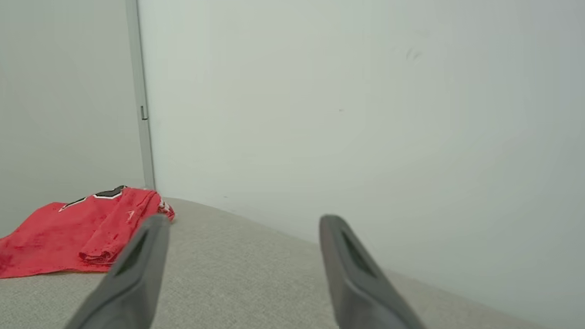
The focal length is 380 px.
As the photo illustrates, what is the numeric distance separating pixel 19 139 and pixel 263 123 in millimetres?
503

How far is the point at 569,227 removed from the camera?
1.672 feet

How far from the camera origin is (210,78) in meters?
0.813

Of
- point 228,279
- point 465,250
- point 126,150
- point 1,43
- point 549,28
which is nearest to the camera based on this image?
point 228,279

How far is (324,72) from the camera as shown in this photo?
666 millimetres

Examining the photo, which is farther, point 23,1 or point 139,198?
point 23,1

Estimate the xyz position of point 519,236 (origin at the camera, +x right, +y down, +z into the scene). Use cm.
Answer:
(30.5, 10.0, 54.2)

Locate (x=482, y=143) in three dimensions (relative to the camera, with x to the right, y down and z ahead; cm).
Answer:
(25.5, -2.6, 55.1)

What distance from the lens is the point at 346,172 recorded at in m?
0.671

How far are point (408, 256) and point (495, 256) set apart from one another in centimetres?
12.3

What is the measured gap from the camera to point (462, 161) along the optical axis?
569 millimetres

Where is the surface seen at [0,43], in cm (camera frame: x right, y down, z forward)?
(-54.9, -23.3, 65.8)

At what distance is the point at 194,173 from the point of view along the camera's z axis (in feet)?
2.964

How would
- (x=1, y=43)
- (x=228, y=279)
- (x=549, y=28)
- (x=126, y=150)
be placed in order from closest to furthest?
(x=228, y=279) < (x=549, y=28) < (x=1, y=43) < (x=126, y=150)

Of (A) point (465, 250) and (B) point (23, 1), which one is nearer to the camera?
(A) point (465, 250)

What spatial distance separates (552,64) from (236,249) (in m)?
0.443

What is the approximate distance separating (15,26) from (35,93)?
12.8 centimetres

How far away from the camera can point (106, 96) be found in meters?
0.855

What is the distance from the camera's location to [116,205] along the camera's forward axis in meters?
0.468

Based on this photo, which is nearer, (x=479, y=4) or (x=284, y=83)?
(x=479, y=4)

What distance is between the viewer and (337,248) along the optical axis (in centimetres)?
9.2

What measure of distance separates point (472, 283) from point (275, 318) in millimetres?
374

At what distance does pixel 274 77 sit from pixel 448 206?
0.372 m
